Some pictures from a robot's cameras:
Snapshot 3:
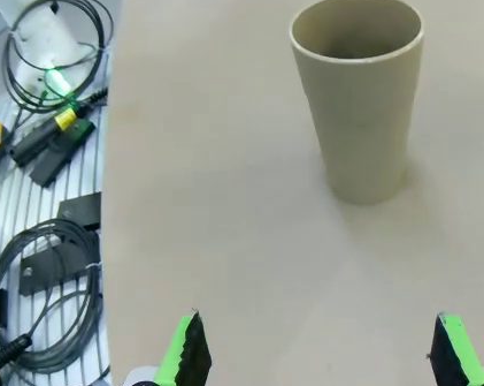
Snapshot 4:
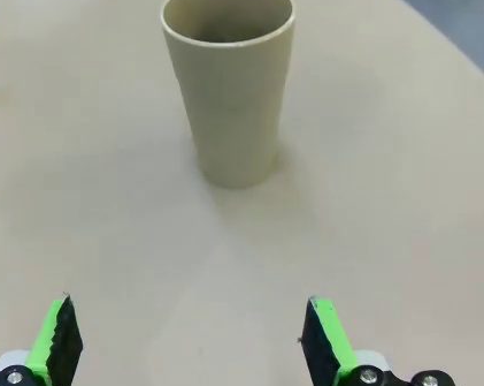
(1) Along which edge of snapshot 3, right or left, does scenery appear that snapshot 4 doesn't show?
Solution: Left.
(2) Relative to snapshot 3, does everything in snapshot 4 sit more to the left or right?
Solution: Left.
